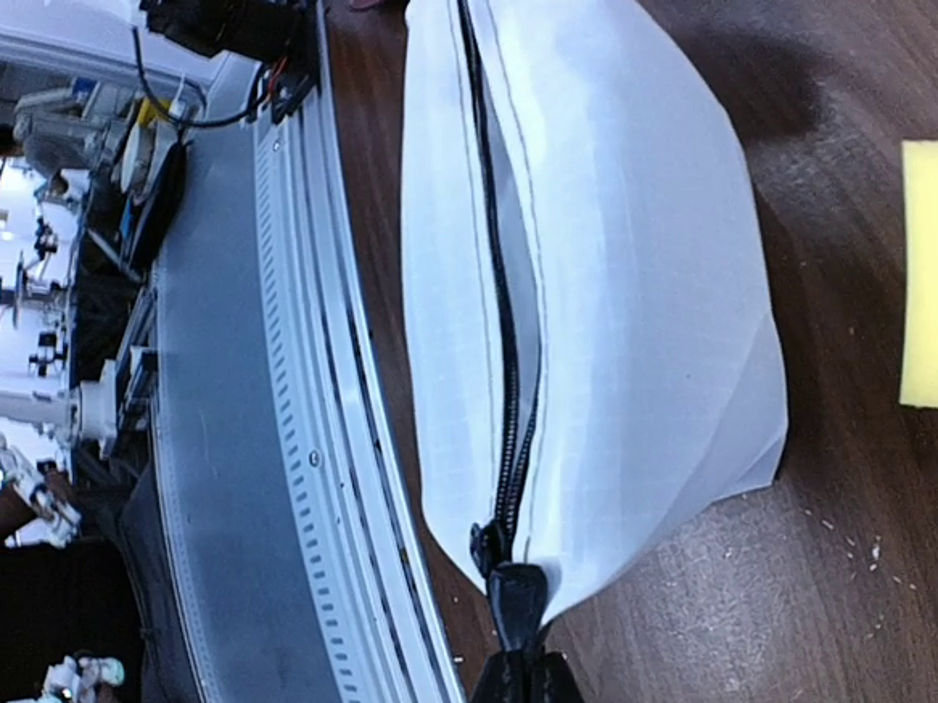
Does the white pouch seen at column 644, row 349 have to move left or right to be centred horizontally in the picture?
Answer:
Left.
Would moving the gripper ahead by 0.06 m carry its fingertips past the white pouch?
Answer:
Yes.
